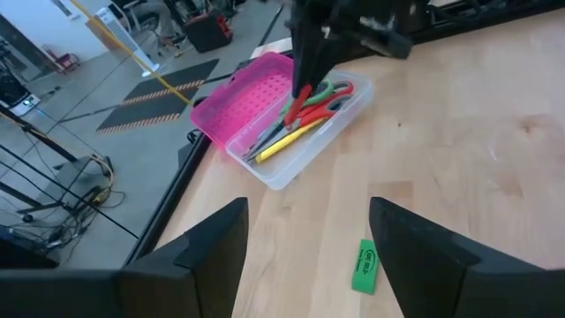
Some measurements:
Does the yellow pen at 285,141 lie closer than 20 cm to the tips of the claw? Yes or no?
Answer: No.
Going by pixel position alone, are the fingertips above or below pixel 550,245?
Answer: Above.
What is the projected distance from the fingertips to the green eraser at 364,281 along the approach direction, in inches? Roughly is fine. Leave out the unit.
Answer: 4
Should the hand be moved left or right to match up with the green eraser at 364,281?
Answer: right
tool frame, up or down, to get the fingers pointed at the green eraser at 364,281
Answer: down
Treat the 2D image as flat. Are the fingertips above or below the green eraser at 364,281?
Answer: Above.
